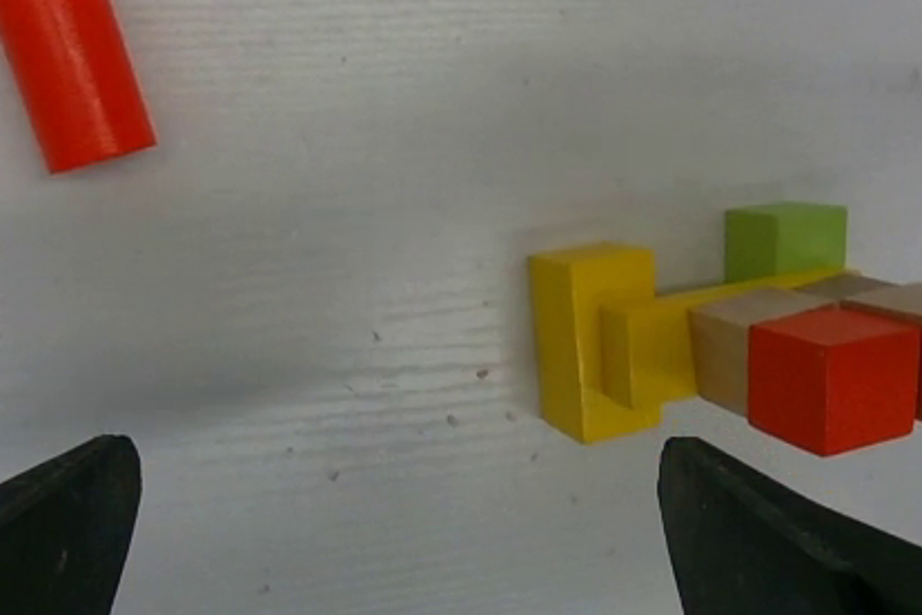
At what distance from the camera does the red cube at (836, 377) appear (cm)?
Roughly 18.3 cm
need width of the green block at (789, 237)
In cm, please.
Roughly 2.0 cm
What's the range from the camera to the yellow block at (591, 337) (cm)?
Roughly 22.9 cm
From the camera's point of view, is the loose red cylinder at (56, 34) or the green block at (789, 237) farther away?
The green block
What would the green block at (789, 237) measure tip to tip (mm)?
Roughly 35 mm
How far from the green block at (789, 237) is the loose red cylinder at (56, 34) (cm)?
Roughly 19.4 cm
